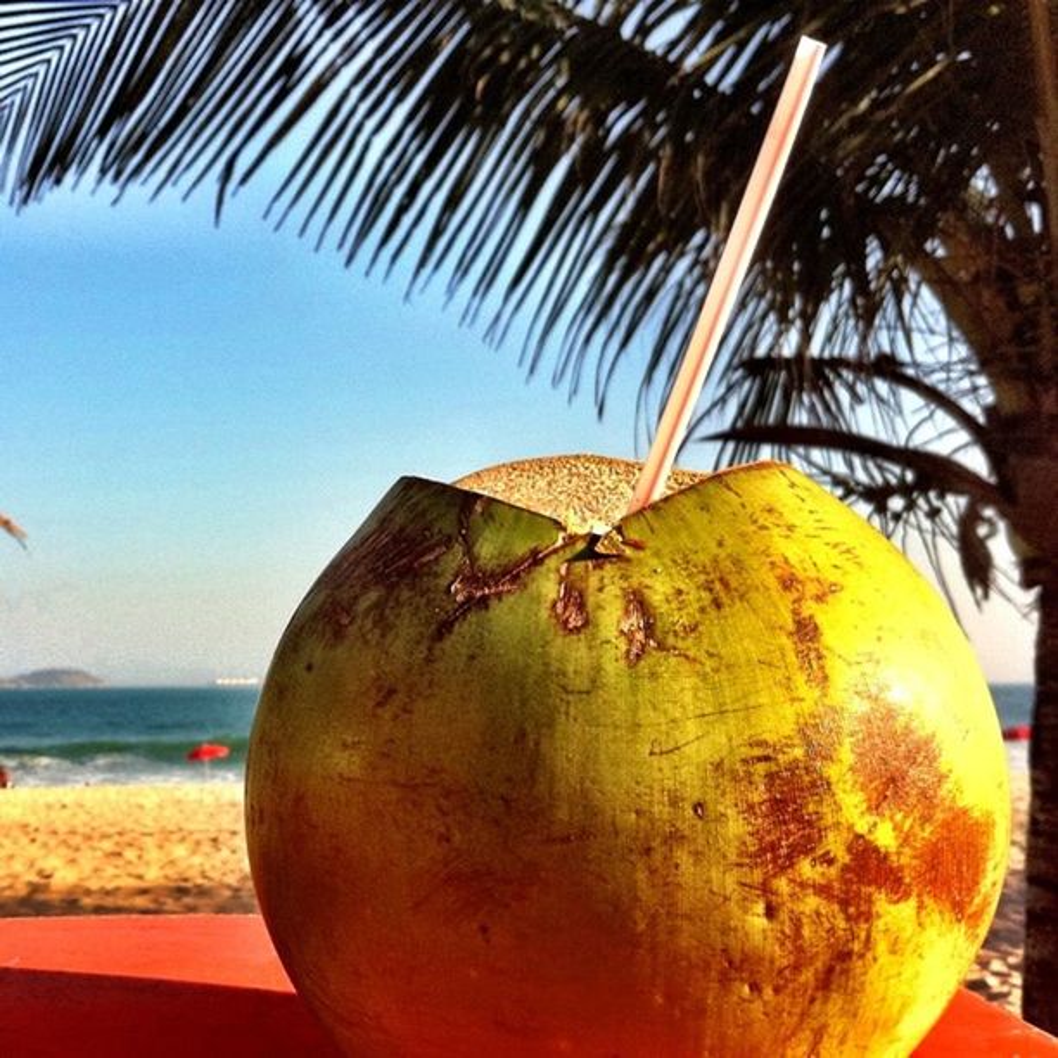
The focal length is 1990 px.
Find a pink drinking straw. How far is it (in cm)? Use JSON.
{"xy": [728, 272], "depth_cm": 47.4}
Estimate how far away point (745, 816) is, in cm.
42.9
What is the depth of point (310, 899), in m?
0.458
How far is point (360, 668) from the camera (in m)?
0.452
